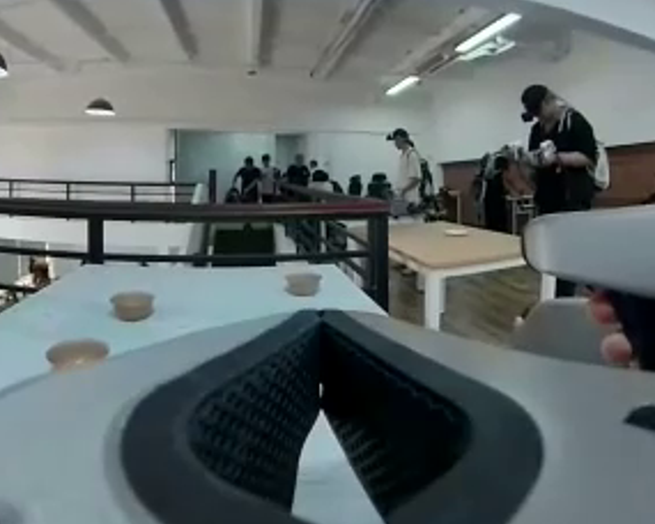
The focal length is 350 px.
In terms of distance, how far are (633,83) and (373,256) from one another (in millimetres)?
4126

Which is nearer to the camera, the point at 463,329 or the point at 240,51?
the point at 463,329

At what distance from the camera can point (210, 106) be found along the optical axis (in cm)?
567.6

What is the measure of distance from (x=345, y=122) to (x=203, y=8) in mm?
3355

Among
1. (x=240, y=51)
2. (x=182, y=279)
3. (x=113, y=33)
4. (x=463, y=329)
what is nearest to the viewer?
(x=182, y=279)

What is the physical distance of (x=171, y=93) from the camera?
545.9cm

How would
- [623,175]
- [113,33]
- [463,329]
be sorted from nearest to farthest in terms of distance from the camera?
[463,329] → [623,175] → [113,33]

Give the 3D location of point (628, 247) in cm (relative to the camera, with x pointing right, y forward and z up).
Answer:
(10.2, 10.1, -0.2)

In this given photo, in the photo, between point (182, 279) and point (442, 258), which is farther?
point (442, 258)

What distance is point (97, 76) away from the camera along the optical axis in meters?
5.043

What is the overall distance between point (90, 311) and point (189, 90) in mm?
5994

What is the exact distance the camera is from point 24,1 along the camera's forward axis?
9.078 ft

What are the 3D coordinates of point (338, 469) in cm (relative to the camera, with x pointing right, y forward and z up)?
(1.5, 43.5, -26.1)

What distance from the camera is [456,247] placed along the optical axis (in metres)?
1.784

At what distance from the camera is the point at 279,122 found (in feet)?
19.699

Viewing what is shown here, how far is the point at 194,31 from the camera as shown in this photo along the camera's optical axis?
15.127 ft

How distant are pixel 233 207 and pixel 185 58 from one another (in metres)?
5.576

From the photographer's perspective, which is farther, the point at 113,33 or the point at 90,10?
the point at 113,33

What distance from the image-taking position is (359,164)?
6.480 metres

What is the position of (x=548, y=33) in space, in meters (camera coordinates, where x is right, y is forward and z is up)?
(3.052, 3.516, 2.822)

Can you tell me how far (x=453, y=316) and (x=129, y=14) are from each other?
570.1 centimetres

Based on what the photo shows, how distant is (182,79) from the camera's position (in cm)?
543.7

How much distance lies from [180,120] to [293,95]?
2171 millimetres
